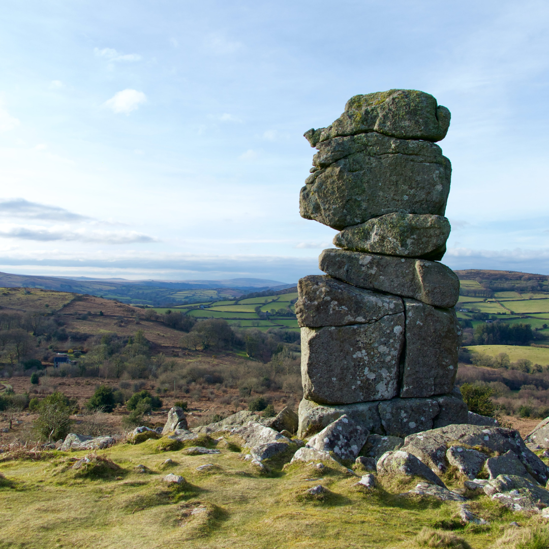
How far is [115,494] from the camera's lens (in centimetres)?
649

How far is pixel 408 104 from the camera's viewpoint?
11.3 m

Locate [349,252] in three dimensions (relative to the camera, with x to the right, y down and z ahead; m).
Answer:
(2.29, -0.67, 11.68)

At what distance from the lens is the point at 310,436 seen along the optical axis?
1048cm

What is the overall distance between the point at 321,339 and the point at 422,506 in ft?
17.4

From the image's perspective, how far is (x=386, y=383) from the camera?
10930 millimetres

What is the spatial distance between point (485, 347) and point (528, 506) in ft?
226

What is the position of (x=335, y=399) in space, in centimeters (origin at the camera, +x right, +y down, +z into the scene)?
(173, 353, 1089)

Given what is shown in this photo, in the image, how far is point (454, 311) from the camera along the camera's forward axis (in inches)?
456

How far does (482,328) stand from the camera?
73625mm

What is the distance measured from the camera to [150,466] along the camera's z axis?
27.1 feet

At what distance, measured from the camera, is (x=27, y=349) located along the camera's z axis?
62656 millimetres

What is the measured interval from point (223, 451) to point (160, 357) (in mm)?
58506

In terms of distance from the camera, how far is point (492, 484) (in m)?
6.49

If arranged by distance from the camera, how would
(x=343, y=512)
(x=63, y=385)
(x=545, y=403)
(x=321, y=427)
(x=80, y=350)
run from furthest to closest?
(x=80, y=350)
(x=63, y=385)
(x=545, y=403)
(x=321, y=427)
(x=343, y=512)

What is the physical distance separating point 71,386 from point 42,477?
46.3m

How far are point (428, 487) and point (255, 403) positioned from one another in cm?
2875

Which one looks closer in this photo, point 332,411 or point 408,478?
point 408,478

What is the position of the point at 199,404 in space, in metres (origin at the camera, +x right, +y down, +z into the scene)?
(-7.86, 13.62, 40.38)

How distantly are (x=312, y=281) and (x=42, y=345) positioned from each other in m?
70.8

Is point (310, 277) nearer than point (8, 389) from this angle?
Yes

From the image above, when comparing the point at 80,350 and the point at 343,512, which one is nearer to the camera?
the point at 343,512

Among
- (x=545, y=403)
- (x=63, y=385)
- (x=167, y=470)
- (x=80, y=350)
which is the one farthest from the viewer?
(x=80, y=350)
